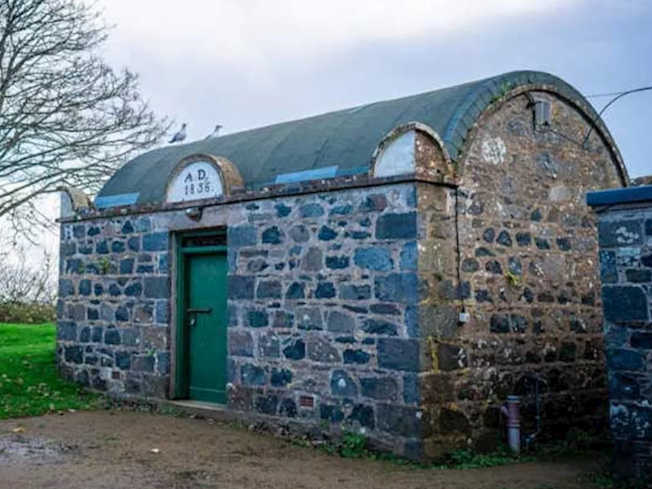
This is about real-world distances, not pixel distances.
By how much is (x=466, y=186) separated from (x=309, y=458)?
9.90 ft

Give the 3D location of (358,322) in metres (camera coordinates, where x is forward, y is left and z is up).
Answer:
(7.50, -0.32, -0.75)

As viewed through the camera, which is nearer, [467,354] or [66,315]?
[467,354]

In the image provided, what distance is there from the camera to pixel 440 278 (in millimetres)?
7318

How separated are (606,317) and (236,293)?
13.2 ft

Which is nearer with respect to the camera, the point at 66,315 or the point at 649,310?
the point at 649,310

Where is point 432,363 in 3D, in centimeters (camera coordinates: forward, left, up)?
(714, -97, -108)

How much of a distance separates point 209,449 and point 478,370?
271 centimetres

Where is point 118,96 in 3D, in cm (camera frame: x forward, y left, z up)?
(1895, 514, 367)

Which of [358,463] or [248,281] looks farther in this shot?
[248,281]

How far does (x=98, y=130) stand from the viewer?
18656 mm

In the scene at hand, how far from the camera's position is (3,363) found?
11.6 meters

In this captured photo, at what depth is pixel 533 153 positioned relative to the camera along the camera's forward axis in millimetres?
8567

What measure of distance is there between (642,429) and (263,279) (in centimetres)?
402

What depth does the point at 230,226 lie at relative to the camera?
8765 millimetres

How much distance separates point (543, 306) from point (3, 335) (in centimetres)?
1141

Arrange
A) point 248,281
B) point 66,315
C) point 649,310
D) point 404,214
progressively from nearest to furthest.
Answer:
point 649,310
point 404,214
point 248,281
point 66,315

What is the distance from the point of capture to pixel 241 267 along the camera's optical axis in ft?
28.3

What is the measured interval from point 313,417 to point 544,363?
2.53 meters

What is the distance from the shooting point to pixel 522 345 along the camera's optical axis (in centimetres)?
811

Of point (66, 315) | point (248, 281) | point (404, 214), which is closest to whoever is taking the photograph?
point (404, 214)

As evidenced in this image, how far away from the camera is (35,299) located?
21408mm

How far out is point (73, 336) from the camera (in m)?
10.8
